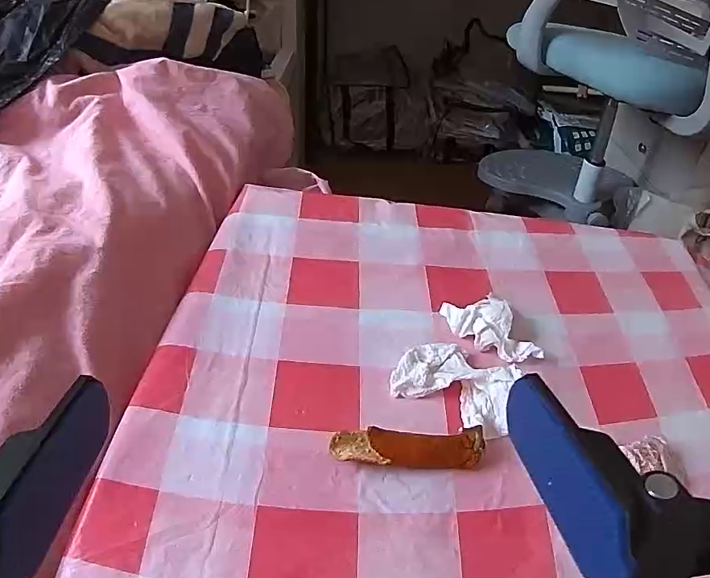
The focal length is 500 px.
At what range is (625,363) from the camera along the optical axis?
0.358 m

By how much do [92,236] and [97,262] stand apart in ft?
0.098

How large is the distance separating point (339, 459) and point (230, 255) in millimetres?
206

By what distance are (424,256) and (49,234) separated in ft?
1.041

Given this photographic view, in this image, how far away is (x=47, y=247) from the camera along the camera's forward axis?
1.045ft

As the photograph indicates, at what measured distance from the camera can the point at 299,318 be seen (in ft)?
1.220

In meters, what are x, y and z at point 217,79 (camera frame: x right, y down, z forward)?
(-0.174, -0.268, 0.581)

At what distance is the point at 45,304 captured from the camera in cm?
29.4

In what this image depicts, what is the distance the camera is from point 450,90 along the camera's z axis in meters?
1.417

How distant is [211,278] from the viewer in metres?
0.389

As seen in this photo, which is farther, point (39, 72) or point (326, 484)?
point (39, 72)

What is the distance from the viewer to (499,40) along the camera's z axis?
1462 mm

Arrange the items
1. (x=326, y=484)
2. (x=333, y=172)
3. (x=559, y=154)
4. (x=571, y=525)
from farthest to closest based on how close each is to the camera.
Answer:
1. (x=333, y=172)
2. (x=559, y=154)
3. (x=326, y=484)
4. (x=571, y=525)

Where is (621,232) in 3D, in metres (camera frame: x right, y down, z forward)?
(0.293, -0.055, 0.486)

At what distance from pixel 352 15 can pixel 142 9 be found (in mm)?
1091

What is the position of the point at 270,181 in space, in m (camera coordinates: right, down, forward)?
(-0.099, -0.127, 0.575)

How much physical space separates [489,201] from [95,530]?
3.899 ft

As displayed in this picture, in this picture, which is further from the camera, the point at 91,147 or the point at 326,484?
the point at 91,147

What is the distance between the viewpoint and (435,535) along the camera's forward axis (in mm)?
255

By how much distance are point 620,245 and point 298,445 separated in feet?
1.265

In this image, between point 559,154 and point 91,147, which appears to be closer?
point 91,147

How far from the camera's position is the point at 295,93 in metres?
1.153

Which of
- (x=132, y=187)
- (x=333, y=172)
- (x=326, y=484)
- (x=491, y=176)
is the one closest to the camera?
(x=326, y=484)
